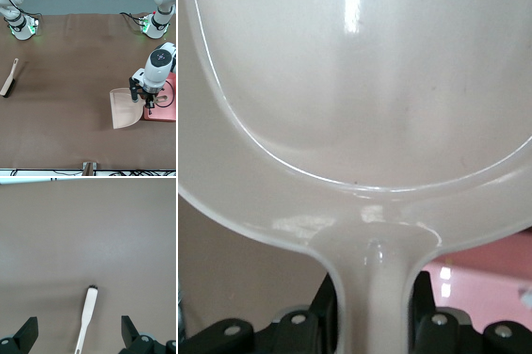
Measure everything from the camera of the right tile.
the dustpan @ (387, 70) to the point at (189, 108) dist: 9.9 centimeters
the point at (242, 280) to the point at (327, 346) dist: 39.0 centimeters
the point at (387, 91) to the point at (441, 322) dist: 12.1 centimeters
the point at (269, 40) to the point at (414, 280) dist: 14.3 centimeters
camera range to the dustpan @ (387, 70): 19.1 centimeters
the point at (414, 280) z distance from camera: 14.6 centimeters
